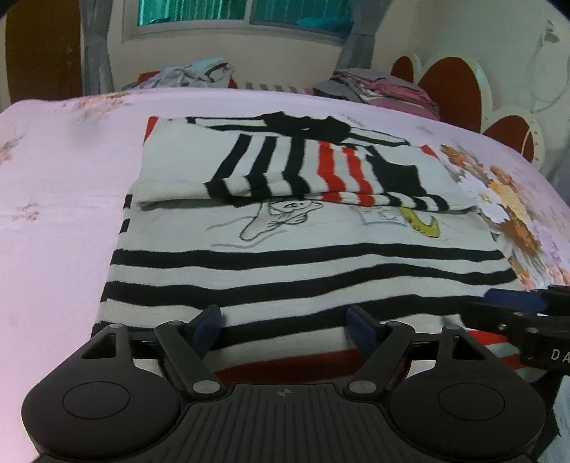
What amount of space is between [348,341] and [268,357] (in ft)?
0.171

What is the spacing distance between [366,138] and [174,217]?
13.86 inches

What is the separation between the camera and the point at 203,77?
1.158m

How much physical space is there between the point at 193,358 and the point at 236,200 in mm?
192

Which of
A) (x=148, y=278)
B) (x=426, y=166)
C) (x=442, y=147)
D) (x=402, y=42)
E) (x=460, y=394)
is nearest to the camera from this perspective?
(x=460, y=394)

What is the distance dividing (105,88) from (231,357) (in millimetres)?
1992

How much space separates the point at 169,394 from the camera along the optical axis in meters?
0.055

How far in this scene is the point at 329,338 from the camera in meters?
0.161

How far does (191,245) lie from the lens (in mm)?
203

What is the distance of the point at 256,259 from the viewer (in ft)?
0.671

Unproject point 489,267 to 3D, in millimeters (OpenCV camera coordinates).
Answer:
(240, 24, 245)

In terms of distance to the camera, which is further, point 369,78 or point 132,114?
point 369,78

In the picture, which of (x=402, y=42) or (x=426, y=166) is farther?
(x=402, y=42)

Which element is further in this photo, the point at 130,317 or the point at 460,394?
the point at 130,317

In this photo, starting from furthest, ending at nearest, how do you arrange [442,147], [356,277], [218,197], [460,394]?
[442,147]
[218,197]
[356,277]
[460,394]

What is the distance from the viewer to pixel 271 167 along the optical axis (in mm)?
278

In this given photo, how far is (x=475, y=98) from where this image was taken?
0.961 metres

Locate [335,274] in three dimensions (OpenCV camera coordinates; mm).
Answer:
(38, 22, 202)

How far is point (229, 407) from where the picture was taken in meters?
0.053

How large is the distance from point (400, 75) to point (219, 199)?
197.2 cm

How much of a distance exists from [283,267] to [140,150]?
0.251 meters

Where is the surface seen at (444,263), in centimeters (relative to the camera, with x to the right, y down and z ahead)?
(16.1, 1.7, 23.6)

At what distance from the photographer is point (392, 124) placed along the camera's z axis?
522 millimetres
